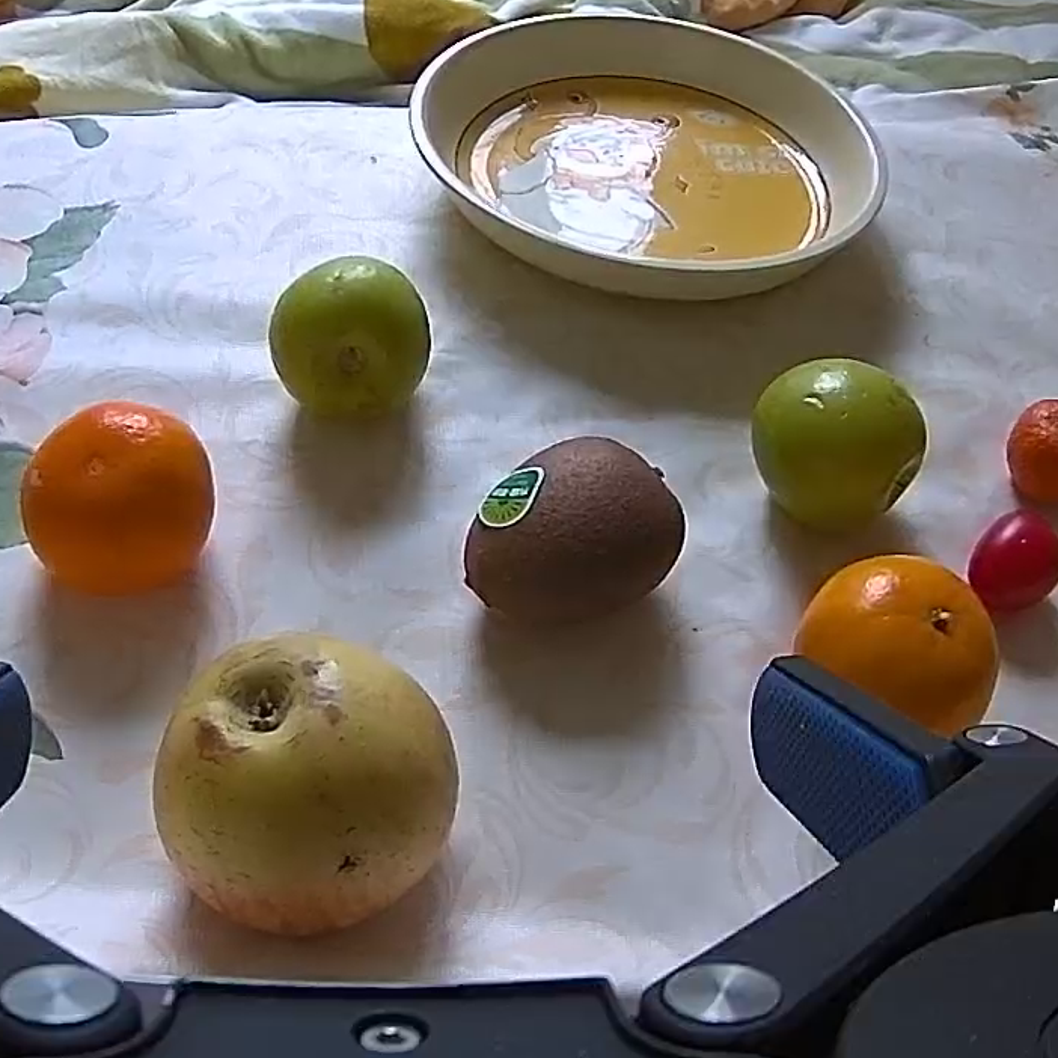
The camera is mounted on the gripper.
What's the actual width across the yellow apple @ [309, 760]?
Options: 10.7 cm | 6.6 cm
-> 6.6 cm
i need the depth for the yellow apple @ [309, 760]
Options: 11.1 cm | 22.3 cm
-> 22.3 cm
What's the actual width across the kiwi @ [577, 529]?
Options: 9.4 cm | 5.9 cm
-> 5.9 cm
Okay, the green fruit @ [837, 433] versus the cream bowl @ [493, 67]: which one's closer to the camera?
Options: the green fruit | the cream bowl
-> the green fruit
